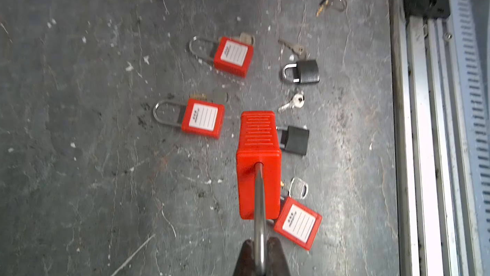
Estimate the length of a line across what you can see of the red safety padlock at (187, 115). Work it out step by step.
Actual size ≈ 3.9 cm
Edge pixels: (184, 131), (191, 98)
Apparent size = sqrt((191 - 184)^2 + (131 - 98)^2) = 34 px
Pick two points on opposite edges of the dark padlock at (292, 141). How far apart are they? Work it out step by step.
Actual size ≈ 3.2 cm
Edge pixels: (291, 152), (295, 126)
Apparent size = sqrt((295 - 291)^2 + (152 - 126)^2) = 26 px
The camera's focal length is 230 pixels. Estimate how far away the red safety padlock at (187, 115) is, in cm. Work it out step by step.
Depth = focal length * actual size / apparent size = 230 * 3.9 / 34 = 26.4 cm
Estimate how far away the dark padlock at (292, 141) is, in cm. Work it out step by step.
Depth = focal length * actual size / apparent size = 230 * 3.2 / 26 = 28.3 cm
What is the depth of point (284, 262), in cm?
8.1
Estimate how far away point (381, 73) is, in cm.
34.3
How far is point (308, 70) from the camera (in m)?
0.323
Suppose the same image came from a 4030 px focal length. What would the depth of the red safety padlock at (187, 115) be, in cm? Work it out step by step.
Depth = focal length * actual size / apparent size = 4030 * 3.9 / 34 = 462.3 cm
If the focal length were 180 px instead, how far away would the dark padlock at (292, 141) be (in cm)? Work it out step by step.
Depth = focal length * actual size / apparent size = 180 * 3.2 / 26 = 22.2 cm
